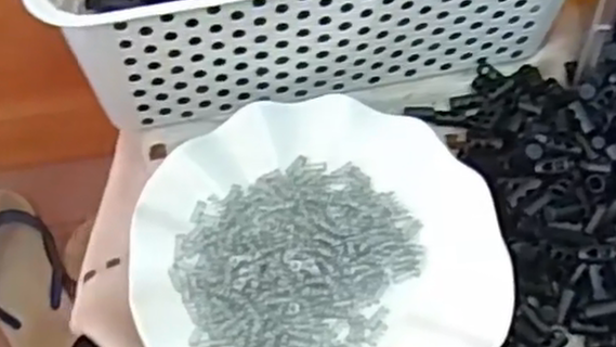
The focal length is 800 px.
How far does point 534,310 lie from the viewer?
0.407 meters

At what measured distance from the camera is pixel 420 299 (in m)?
0.410

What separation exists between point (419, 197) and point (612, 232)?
0.100 meters

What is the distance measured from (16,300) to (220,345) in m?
0.615

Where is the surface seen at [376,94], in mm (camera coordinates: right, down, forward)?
(41, -47, 477)

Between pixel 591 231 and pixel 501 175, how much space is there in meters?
0.053

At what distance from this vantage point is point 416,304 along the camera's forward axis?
40.9 centimetres

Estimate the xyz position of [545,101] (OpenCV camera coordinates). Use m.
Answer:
(0.131, -0.040, 0.439)

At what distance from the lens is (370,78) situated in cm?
47.3

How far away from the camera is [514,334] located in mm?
403

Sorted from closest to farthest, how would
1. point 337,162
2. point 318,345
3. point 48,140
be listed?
point 318,345, point 337,162, point 48,140

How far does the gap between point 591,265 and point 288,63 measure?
0.190 metres

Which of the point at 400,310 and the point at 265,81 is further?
the point at 265,81

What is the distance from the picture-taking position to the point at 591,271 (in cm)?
40.7

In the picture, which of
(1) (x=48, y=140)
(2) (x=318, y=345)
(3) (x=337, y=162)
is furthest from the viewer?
(1) (x=48, y=140)

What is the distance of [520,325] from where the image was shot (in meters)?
0.405

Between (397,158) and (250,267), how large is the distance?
103 millimetres

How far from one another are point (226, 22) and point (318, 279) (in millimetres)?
137

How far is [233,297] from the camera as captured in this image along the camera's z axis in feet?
1.327

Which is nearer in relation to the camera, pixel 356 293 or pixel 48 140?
pixel 356 293

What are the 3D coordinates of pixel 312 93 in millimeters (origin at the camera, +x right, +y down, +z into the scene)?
(2, -47, 467)

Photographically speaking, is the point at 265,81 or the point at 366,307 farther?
the point at 265,81

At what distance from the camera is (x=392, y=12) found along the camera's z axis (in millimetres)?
418
